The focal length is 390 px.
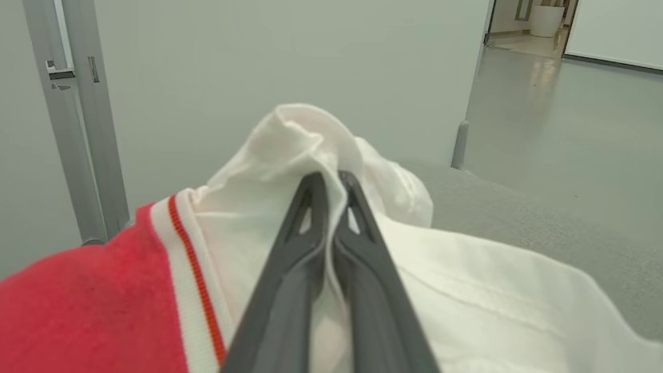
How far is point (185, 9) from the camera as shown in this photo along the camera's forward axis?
1.802ft

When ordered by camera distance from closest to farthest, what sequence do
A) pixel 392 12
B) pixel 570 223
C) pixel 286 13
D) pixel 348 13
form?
pixel 570 223 → pixel 286 13 → pixel 348 13 → pixel 392 12

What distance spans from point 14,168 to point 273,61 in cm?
42.4

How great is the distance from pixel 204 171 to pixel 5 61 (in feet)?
1.070

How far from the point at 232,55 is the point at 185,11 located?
3.99 inches

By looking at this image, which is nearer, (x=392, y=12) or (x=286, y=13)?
(x=286, y=13)

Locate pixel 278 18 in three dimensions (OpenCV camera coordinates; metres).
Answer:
(-0.092, -0.293, 0.656)

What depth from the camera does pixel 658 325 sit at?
13.48 inches

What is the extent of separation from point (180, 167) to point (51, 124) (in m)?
0.205

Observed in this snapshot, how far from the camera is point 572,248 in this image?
1.439 ft

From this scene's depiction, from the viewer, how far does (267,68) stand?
0.684m

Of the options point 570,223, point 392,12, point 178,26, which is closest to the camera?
point 570,223

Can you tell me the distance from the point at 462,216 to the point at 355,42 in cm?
46.9

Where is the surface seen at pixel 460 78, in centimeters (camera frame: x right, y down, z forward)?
(35.7, -30.1, 108.1)

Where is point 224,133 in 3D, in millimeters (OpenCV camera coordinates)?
(-191, -95, 681)

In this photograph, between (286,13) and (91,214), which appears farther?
(286,13)

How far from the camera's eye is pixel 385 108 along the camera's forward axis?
0.938m

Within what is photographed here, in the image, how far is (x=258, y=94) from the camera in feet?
2.276

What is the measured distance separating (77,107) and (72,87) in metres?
0.029

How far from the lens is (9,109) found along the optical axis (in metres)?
0.448

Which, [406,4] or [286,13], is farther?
[406,4]

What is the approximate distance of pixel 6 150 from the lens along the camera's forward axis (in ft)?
1.521

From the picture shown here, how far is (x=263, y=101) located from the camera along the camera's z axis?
705 mm
